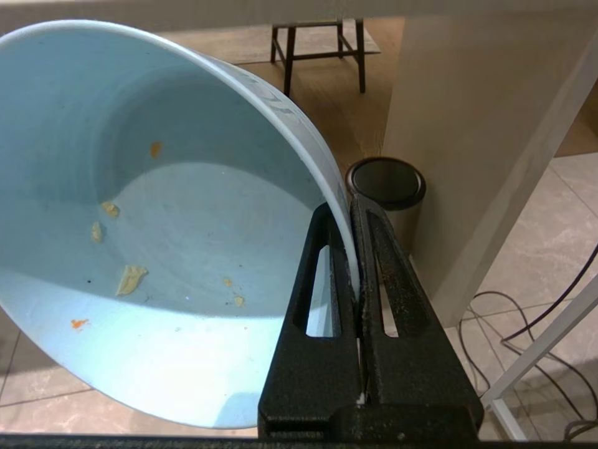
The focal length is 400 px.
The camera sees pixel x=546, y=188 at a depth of 54.9 in.
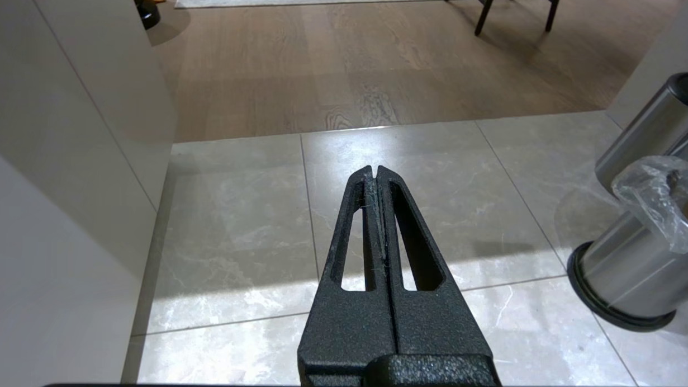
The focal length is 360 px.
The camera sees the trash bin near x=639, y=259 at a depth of 27.6 in.
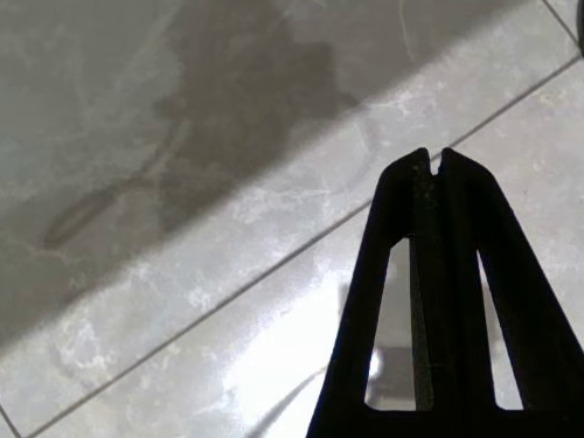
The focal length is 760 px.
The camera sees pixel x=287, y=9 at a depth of 27.9 in.
